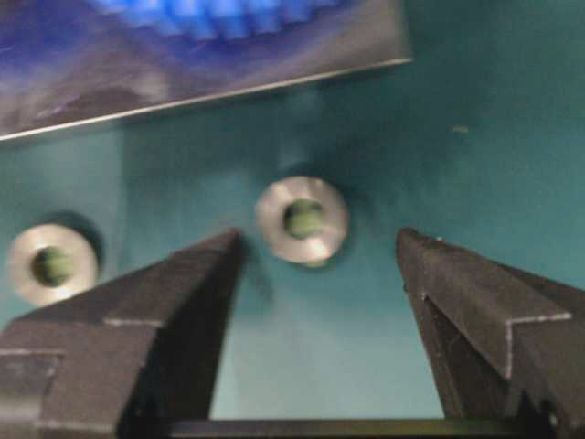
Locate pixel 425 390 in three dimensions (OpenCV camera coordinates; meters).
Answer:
(0.041, 0.049, 0.179)

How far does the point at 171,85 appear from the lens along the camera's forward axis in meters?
0.15

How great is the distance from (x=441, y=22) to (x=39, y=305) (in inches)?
5.47

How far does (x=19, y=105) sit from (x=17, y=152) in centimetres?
2.5

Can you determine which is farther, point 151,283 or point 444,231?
point 444,231

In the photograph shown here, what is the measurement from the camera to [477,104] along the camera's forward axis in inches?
6.67

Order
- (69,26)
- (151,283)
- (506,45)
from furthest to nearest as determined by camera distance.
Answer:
1. (506,45)
2. (69,26)
3. (151,283)

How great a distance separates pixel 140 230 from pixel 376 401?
0.09 m

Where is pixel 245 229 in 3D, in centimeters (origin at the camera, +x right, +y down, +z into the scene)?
(-1.3, 0.0, 17.2)

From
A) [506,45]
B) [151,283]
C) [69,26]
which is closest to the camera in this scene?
[151,283]

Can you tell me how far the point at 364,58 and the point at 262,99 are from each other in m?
0.03

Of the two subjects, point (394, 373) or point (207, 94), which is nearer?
point (207, 94)

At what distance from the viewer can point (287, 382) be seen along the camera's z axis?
0.584ft

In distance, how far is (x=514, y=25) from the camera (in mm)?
166

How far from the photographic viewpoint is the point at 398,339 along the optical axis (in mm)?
178

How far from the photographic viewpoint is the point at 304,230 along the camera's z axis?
17.3 cm

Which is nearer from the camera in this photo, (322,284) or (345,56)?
(345,56)

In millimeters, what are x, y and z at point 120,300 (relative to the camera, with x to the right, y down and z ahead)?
(-27, 12, 96)

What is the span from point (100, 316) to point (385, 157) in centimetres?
10.5

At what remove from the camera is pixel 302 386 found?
178mm

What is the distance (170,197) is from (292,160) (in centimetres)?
3.6

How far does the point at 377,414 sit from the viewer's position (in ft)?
0.59

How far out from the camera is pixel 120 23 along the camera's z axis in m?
0.15
